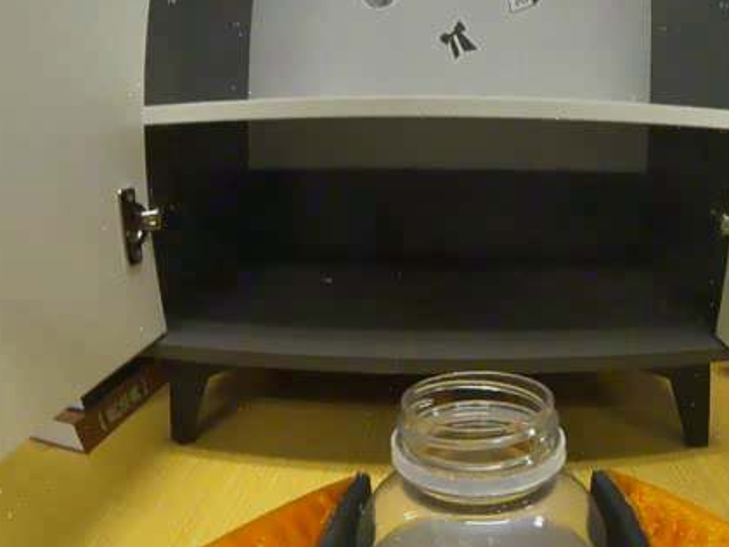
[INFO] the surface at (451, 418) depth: 4.8 inches.
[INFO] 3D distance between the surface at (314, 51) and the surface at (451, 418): 22.1 inches.
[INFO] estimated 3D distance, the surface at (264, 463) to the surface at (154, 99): 13.6 inches.
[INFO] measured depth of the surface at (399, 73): 22.6 inches.
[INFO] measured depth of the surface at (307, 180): 23.8 inches.
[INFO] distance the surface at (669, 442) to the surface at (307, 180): 18.8 inches.
